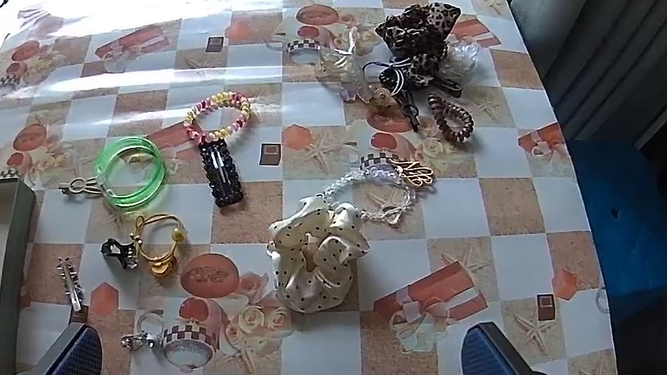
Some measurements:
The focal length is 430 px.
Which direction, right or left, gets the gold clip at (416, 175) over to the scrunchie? Left.
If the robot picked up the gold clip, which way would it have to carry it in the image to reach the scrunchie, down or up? Down.
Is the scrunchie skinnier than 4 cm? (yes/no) No.
